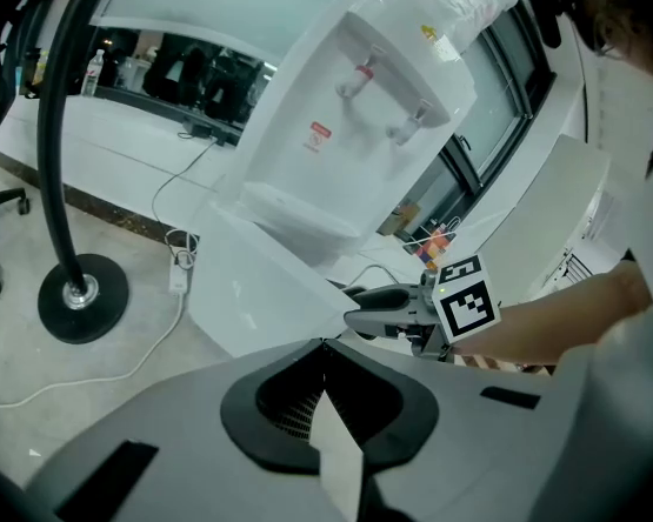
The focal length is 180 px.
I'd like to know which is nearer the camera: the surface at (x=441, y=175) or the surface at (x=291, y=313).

The surface at (x=291, y=313), it seems.

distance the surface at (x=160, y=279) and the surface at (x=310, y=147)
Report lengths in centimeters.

About 60.0 cm apart.

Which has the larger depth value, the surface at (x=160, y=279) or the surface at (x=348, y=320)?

Probably the surface at (x=160, y=279).

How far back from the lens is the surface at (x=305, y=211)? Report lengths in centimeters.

The surface at (x=305, y=211) sits about 28.9 cm away.

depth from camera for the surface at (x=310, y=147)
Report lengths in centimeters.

The depth is 25.3 cm.

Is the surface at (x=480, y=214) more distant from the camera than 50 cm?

yep

